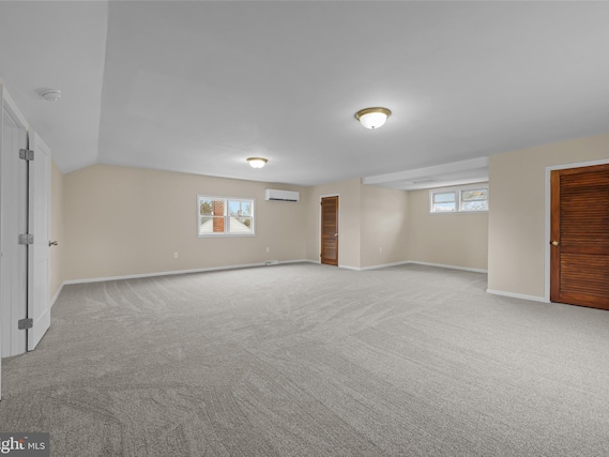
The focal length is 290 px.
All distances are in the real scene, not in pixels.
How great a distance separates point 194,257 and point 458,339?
6.03m

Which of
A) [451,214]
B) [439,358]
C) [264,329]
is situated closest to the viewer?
[439,358]

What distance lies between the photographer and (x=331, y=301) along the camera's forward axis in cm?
441

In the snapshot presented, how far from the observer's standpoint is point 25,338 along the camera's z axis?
2765 mm

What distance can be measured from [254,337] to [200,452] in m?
1.52

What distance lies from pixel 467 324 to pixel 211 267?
232 inches

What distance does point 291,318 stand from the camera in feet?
11.9

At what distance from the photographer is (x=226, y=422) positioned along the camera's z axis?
5.67 feet

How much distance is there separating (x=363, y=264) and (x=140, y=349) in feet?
18.6

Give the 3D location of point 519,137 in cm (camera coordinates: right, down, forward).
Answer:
(301, -127, 390)

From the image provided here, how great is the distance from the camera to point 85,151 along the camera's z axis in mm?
4577

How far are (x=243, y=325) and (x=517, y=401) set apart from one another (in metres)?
2.61

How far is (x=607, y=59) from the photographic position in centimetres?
205

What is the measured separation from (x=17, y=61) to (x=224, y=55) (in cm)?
131

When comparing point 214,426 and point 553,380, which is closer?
point 214,426

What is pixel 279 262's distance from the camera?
8.59m

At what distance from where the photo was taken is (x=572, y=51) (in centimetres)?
198

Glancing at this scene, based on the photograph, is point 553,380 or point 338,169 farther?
point 338,169

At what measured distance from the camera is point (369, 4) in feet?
5.30

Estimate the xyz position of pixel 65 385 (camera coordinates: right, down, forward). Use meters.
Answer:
(-1.71, 1.13, 2.17)

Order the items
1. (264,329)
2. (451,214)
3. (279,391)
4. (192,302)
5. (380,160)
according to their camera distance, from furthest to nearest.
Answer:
(451,214)
(380,160)
(192,302)
(264,329)
(279,391)

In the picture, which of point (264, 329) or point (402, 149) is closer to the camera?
point (264, 329)

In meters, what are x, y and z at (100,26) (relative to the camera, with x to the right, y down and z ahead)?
(-1.23, -1.22, 1.80)
